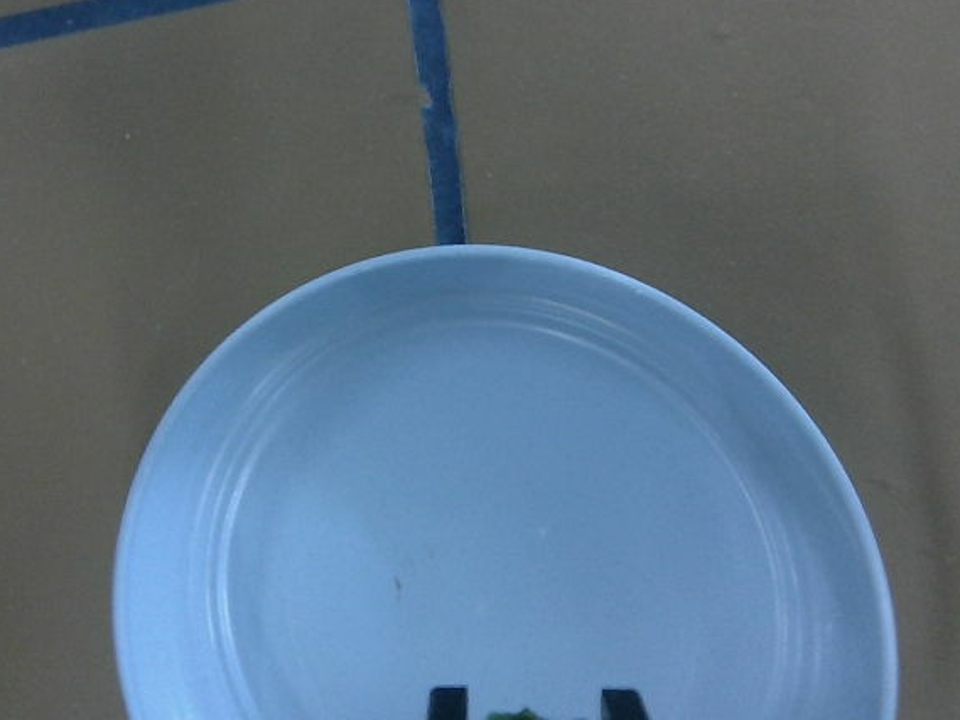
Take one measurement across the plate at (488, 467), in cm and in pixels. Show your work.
Physical size ≈ 18.5 cm
Edges: (135, 483), (849, 483)
Size in the image = 849 - 135 = 714 px
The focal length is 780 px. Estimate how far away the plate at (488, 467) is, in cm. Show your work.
Distance from the camera = focal length · physical size / size in the image = 780 · 18.5 / 714 = 20.2 cm
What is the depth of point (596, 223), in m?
0.216
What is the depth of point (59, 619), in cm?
25.1
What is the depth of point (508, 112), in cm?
22.0
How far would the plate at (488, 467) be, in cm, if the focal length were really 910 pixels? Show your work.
Distance from the camera = focal length · physical size / size in the image = 910 · 18.5 / 714 = 23.6 cm
